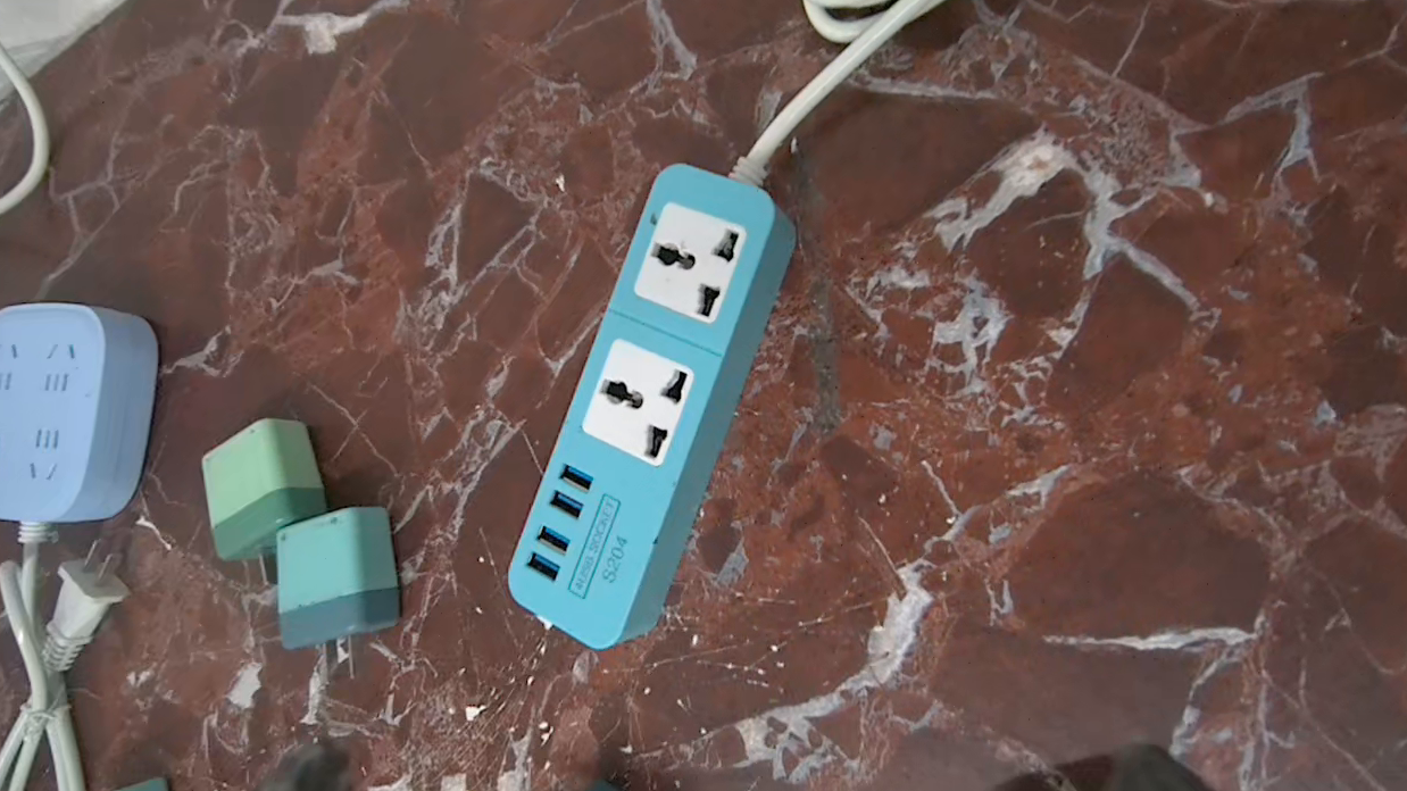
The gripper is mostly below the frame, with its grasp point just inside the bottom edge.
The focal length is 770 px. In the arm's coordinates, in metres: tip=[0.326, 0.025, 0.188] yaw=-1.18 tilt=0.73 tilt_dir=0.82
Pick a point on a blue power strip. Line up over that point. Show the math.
Blue power strip: at (631, 465)
Going straight down, the gripper lands at: (896, 597)
Error right in the image ≈ -0.085 m
Error up in the image ≈ 0.043 m
Image right, in the arm's axes = (cos(yaw), sin(yaw)) = (cos(-1.18), sin(-1.18)) = (0.381, -0.925)
Image up, in the arm's axes = (-sin(yaw), cos(yaw)) = (0.925, 0.381)
Move = error right × image right + error up × image up = -0.085 × (0.381, -0.925) + 0.043 × (0.925, 0.381) = (0.007, 0.095) m
Target = tip + move = (0.326, 0.025) + (0.007, 0.095) = (0.333, 0.120) m
Length of the move = √(0.007² + 0.095²) = 0.095 m
Lined up before the move (within 0.02 m)? 0.095 ≥ 0.02, so no
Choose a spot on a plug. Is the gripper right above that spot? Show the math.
Plug: at (63, 366)
Going straight down, the gripper lands at: (896, 597)
Error right in the image ≈ -0.382 m
Error up in the image ≈ 0.090 m
Image right, in the arm's axes = (cos(yaw), sin(yaw)) = (cos(-1.18), sin(-1.18)) = (0.381, -0.925)
Image up, in the arm's axes = (-sin(yaw), cos(yaw)) = (0.925, 0.381)
Move = error right × image right + error up × image up = -0.382 × (0.381, -0.925) + 0.090 × (0.925, 0.381) = (-0.062, 0.388) m
Target = tip + move = (0.326, 0.025) + (-0.062, 0.388) = (0.264, 0.413) m
Length of the move = √((-0.062)² + 0.388²) = 0.393 m
Lined up (within 0.02 m)? 0.393 ≥ 0.02, so no
